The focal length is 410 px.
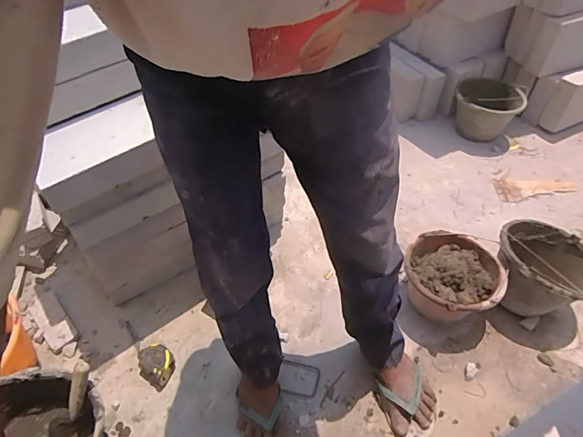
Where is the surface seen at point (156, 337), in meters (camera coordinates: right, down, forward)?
(-0.367, 0.323, 1.094)

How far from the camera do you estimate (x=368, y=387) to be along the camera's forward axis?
1.022 m

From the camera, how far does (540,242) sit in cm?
116.9

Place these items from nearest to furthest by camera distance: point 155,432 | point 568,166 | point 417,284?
point 155,432
point 417,284
point 568,166

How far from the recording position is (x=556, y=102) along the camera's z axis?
63.72 inches

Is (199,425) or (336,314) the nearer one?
(199,425)

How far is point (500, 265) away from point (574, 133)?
36.07 inches

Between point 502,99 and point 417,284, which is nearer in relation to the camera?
point 417,284

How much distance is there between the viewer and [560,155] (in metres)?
1.611

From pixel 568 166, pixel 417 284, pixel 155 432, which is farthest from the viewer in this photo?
pixel 568 166

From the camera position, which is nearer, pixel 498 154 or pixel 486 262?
pixel 486 262

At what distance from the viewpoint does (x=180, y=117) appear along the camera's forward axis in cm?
51.7

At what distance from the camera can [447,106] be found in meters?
1.708

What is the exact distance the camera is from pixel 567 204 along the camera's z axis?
1445 mm

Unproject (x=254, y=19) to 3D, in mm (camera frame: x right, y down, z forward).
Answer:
(-19, -102, 211)

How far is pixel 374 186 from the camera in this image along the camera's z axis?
25.70 inches

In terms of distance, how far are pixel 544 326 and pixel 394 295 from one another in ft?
1.715

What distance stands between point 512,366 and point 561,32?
3.945 feet

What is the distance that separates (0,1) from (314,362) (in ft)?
3.397

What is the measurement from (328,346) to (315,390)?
122 millimetres

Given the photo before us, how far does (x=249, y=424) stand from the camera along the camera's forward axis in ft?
3.009

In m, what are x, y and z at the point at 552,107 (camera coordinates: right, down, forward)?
(0.968, -0.415, 1.633)

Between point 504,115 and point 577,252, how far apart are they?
0.654 m
